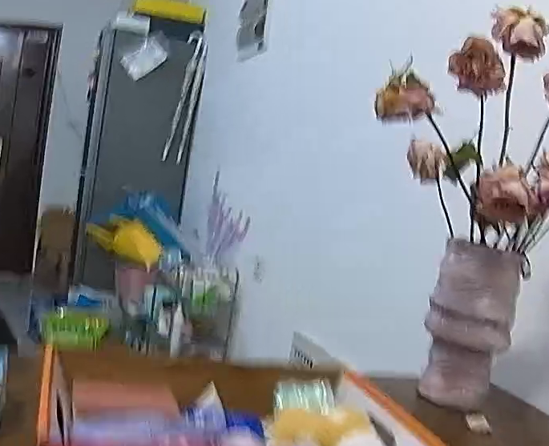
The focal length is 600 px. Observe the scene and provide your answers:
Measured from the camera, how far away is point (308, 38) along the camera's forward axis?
2.017 meters

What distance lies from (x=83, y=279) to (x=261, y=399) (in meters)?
2.780

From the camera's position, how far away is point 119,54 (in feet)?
10.087

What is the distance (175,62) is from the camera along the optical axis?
319.5 centimetres

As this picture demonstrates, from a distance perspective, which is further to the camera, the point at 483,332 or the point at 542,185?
the point at 483,332

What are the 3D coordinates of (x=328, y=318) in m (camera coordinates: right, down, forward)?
(0.154, 0.265, 1.684)

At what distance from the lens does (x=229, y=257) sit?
8.167 ft

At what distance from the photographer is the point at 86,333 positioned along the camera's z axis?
277.9 centimetres

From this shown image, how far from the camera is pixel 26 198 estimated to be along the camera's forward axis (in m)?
4.530

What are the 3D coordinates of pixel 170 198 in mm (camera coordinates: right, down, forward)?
(-564, -136, 3262)

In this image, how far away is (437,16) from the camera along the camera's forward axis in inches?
53.09

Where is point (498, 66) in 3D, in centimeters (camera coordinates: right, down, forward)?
(27.4, -19.8, 67.8)

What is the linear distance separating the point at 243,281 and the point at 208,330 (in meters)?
0.246

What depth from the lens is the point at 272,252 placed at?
209.5 centimetres

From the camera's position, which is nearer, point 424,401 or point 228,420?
point 228,420

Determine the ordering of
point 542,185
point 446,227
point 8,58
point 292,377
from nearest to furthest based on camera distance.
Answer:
point 292,377 < point 542,185 < point 446,227 < point 8,58

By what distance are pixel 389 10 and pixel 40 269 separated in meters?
3.646

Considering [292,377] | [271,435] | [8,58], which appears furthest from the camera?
[8,58]

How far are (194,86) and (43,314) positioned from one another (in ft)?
4.826

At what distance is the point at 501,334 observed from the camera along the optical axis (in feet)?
2.666

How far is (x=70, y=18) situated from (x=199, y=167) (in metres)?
2.367

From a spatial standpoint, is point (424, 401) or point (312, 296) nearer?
point (424, 401)

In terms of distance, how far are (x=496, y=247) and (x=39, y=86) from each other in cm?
443.1
